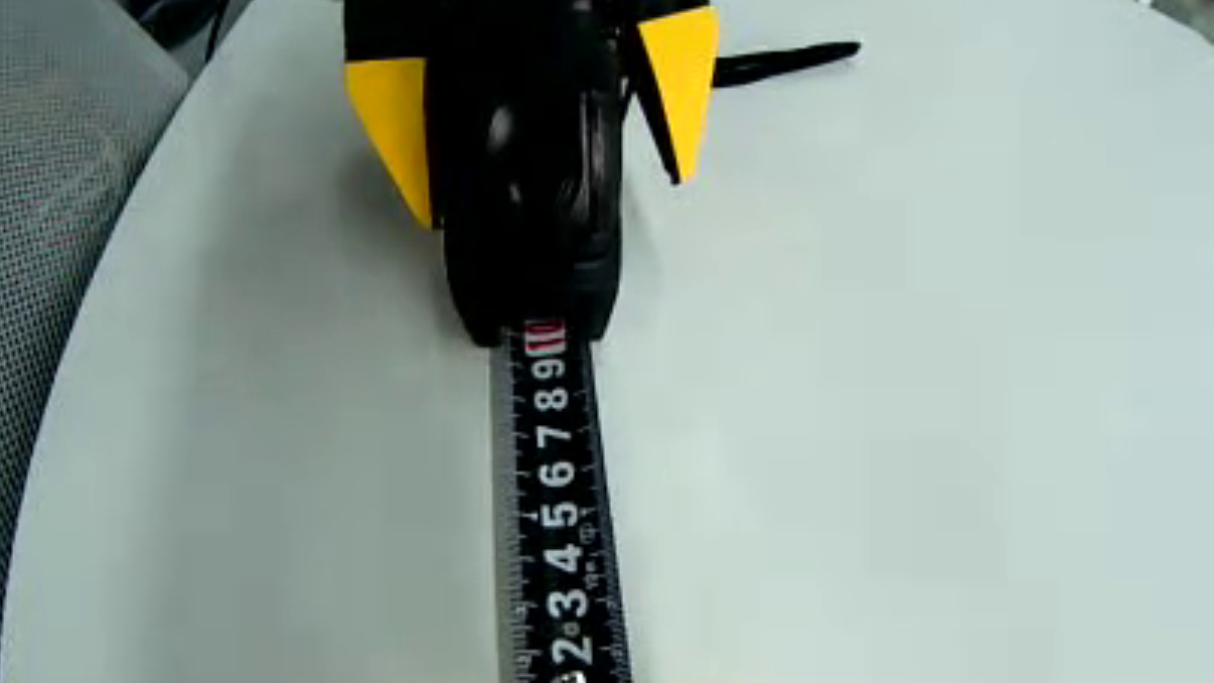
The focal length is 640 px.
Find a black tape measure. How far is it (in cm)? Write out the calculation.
Location: (551, 494)
Endpoints: (503, 545), (611, 535)
Span in the image = sqrt((611 - 503)**2 + (545 - 535)**2) = 108 px
Physical span ~ 2.3 cm
Distance = focal length * physical span / span in the image = 640 * 2.3 / 108 = 13.6 cm
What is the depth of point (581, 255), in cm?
14.7
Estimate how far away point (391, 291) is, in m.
0.19
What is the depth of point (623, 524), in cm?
14.8
